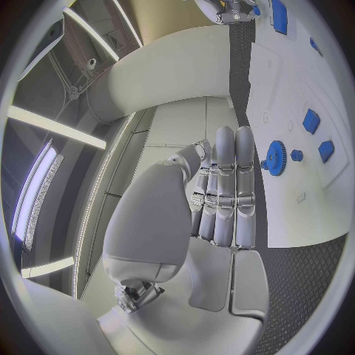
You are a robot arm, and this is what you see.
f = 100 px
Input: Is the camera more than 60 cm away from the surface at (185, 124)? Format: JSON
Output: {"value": true}
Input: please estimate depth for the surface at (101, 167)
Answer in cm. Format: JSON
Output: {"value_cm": 119.9}
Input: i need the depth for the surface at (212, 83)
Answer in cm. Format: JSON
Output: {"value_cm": 118.8}
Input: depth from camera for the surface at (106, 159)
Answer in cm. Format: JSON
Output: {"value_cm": 132.0}
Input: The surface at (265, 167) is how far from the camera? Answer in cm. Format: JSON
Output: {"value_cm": 18.8}
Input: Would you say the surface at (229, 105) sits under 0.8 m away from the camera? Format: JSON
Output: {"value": false}
